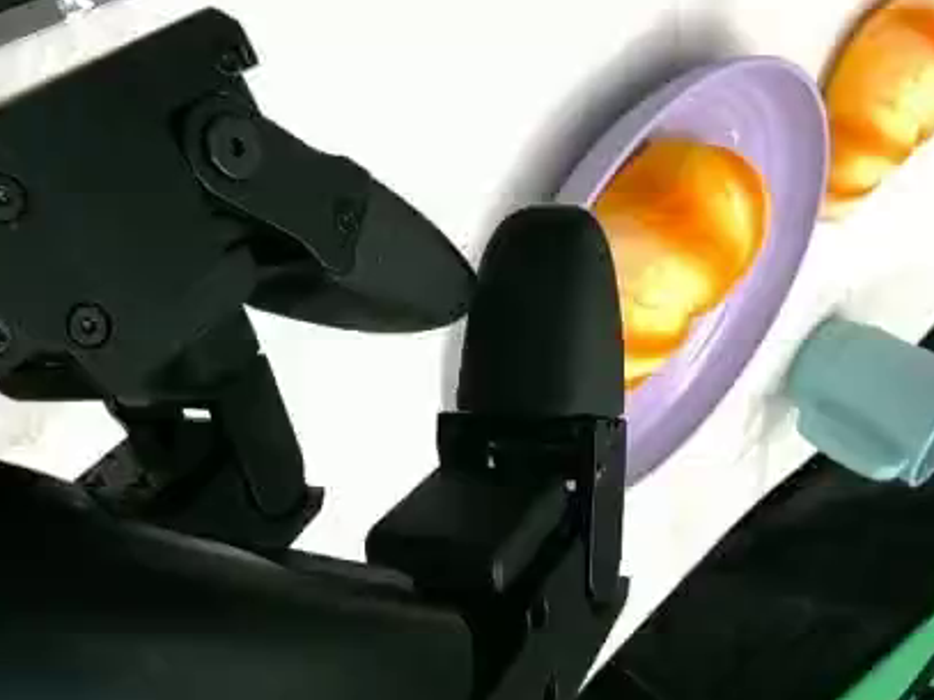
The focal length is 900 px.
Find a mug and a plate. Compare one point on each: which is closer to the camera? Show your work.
Mug: at (877, 402), depth ≈ 52.7 cm
Plate: at (785, 104), depth ≈ 35.5 cm
Compare the depths: 35.5 < 52.7
Closer: plate
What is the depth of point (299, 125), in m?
0.223
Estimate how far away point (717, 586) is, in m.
1.047
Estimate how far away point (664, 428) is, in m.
0.430
